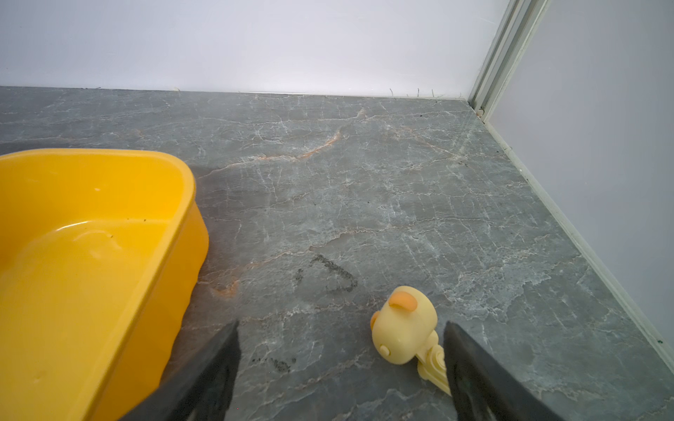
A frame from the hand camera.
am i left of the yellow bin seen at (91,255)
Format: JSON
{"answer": false}
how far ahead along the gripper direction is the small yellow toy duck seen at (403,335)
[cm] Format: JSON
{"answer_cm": 2.7}
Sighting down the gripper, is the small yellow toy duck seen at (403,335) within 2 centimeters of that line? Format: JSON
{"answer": false}
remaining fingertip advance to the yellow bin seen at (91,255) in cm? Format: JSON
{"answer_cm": 9.0}
